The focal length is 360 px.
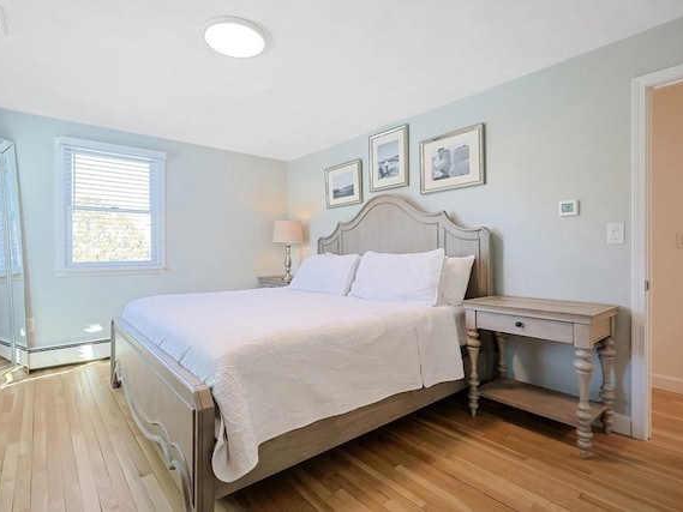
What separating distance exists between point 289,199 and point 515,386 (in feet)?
11.2

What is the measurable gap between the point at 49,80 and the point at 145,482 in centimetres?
274

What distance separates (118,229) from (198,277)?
3.14 ft

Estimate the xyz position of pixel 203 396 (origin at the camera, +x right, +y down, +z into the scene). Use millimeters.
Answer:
(-504, 511, 1281)

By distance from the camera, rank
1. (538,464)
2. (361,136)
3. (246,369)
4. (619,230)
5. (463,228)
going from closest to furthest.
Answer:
(246,369)
(538,464)
(619,230)
(463,228)
(361,136)

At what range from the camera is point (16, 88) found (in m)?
2.60

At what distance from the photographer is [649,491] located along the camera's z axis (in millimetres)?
1604

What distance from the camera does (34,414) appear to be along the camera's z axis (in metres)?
2.27

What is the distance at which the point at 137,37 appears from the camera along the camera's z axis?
2001mm

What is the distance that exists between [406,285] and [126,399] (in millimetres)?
2042

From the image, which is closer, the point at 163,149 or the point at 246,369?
the point at 246,369

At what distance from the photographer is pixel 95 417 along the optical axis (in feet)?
7.30

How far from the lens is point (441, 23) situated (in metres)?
1.96

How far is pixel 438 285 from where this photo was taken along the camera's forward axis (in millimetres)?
2396

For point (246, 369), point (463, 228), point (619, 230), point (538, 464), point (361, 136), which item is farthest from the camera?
point (361, 136)

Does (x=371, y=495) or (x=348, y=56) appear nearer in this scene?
(x=371, y=495)

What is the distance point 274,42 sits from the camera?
2.09 metres

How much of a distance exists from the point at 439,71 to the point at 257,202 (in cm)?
277

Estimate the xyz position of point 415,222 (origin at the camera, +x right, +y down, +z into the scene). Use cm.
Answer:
(64, -29, 312)

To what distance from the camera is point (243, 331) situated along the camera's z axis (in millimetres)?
1583

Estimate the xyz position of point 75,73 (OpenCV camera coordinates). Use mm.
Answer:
(-1834, -1255, 2391)

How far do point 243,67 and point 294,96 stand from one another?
21.4 inches

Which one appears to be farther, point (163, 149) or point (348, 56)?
point (163, 149)
